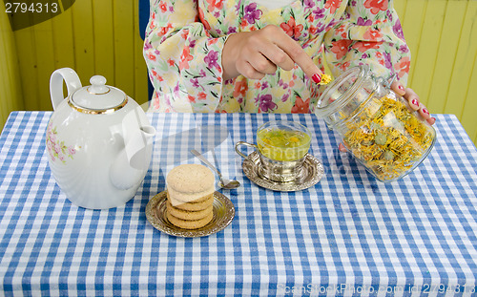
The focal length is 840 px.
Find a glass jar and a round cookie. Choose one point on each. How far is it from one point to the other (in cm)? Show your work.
Glass jar: pixel (376, 123), depth: about 118.8 cm
Round cookie: pixel (191, 179), depth: about 111.3 cm
Difference across the image: about 26.7 cm
Depth difference = 118.8 - 111.3 = 7.5 cm
Total distance = sqrt(difference across the image^2 + depth difference^2) = sqrt(26.7^2 + 7.5^2) = 27.7 cm
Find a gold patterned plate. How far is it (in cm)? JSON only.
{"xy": [208, 229], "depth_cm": 112.0}
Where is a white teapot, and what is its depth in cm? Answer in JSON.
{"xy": [96, 141], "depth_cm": 108.3}
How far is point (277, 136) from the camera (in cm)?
125.9
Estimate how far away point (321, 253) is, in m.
1.10
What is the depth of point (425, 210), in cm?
119.7
